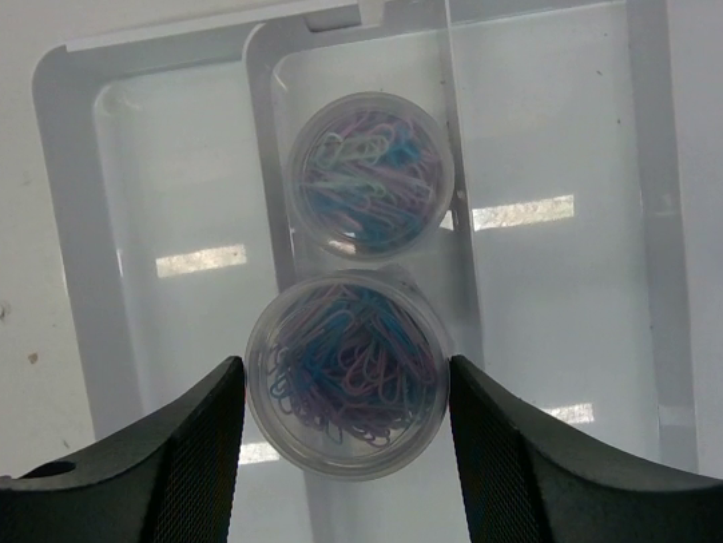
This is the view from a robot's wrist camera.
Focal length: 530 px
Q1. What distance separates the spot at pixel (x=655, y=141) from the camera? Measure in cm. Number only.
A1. 23.3

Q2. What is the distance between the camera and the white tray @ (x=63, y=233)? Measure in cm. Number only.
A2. 25.0

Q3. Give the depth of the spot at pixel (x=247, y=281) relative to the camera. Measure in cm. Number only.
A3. 25.1

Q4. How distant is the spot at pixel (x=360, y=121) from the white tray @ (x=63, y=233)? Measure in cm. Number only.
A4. 16.0

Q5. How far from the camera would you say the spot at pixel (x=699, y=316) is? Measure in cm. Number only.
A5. 23.8

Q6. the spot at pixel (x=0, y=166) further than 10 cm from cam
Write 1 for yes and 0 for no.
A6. 1

